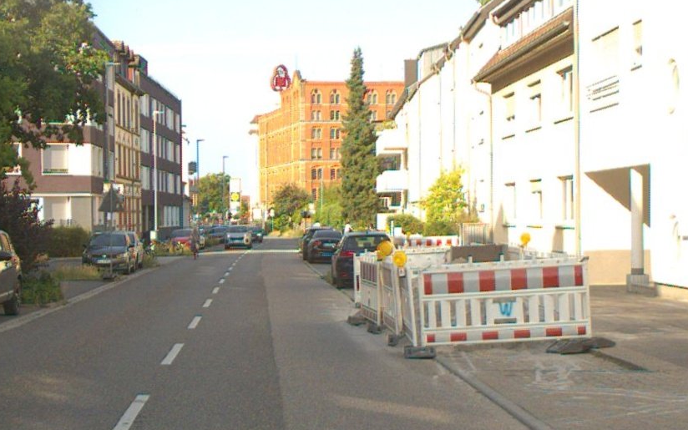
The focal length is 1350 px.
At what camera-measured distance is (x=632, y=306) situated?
23.0m

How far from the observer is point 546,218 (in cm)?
3879

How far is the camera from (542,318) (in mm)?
18784

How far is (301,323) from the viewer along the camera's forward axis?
22709 millimetres

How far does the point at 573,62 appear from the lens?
3547 cm

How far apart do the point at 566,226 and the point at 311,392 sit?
79.9 ft

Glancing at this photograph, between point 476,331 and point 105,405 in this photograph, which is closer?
point 105,405

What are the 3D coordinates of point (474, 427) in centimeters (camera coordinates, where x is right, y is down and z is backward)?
(104, 163, -1083)

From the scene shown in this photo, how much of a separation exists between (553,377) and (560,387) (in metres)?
0.76

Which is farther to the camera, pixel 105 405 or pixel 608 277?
pixel 608 277

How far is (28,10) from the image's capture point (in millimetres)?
64084

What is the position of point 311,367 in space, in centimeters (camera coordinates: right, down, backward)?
(-38, 167, -1550)

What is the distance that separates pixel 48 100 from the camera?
59.0 m

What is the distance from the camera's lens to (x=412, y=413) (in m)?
11.6

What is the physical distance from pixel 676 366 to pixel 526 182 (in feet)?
89.0

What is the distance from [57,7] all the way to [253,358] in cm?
4670

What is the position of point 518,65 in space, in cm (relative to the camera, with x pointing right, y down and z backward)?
(537, -439, -4190)

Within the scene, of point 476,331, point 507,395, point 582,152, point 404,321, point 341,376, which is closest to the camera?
point 507,395

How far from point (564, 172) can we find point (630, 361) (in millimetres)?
21512

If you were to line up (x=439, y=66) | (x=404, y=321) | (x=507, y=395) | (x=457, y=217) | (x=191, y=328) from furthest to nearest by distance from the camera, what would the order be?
(x=439, y=66) > (x=457, y=217) > (x=191, y=328) > (x=404, y=321) > (x=507, y=395)

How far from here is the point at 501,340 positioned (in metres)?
17.7

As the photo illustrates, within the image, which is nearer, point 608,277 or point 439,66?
point 608,277

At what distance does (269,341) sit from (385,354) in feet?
7.07
